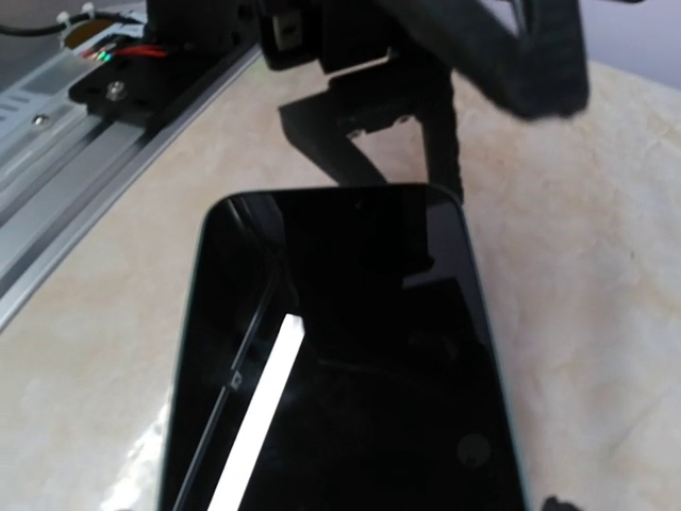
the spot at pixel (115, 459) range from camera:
166 millimeters.
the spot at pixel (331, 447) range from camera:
109 millimeters.
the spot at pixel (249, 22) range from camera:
377 millimeters.
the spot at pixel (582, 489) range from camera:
174 millimeters.
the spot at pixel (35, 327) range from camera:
197 millimeters.
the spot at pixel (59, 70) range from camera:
327 millimeters.
